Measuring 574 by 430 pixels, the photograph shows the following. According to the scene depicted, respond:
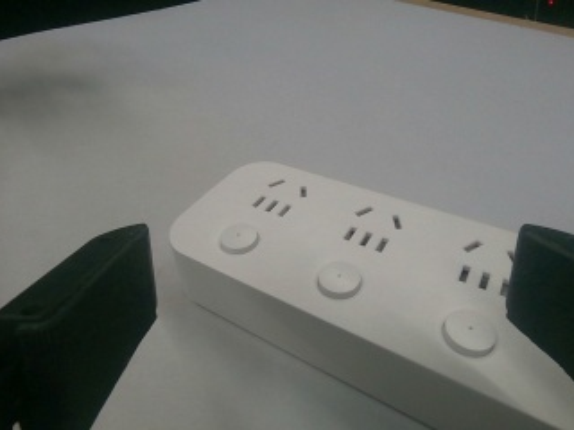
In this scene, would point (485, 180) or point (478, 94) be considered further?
point (478, 94)

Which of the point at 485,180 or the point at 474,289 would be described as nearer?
the point at 474,289

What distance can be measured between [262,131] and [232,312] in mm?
157

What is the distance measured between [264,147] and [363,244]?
0.439 ft

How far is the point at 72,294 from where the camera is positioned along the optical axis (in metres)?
0.06

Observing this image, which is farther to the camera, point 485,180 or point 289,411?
point 485,180

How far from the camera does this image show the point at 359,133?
267mm

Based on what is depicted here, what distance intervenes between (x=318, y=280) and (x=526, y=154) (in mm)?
185

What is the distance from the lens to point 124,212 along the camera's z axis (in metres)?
0.21

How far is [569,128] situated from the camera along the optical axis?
261 mm

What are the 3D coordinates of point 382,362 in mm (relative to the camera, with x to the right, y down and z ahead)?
(29, 44, 117)

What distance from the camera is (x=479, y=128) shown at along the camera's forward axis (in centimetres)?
26.5

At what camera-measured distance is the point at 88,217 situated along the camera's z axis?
0.692 feet

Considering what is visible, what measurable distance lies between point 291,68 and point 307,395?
30.4 cm

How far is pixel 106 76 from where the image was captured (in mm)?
372

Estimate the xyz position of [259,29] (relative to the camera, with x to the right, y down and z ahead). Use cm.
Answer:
(-3.3, -22.3, 46.5)

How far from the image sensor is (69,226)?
0.21m

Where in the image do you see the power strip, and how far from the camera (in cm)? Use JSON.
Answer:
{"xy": [354, 258], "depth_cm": 13.8}
